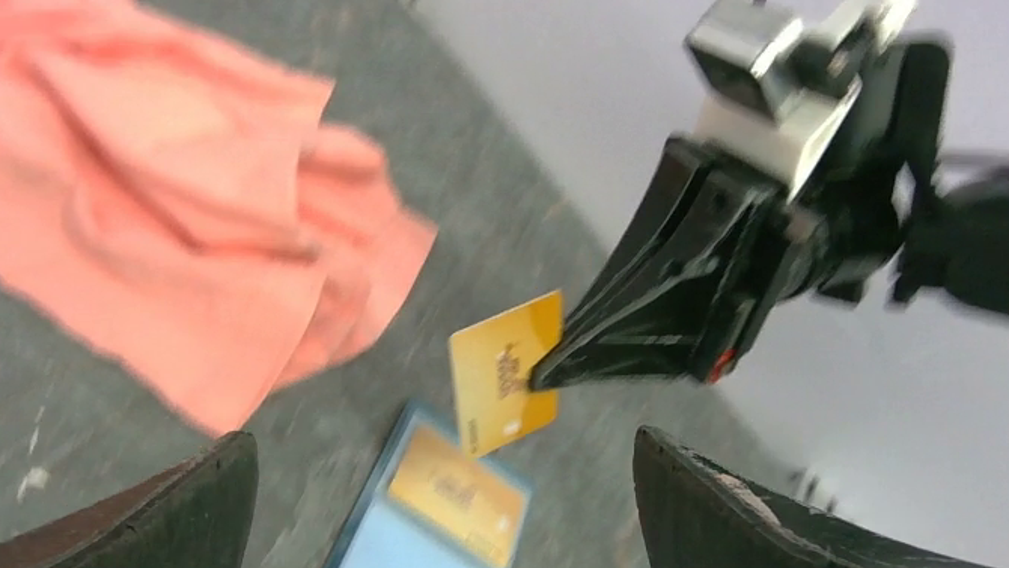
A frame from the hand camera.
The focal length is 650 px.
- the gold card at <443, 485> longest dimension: 87 mm
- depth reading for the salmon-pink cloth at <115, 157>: 326 mm
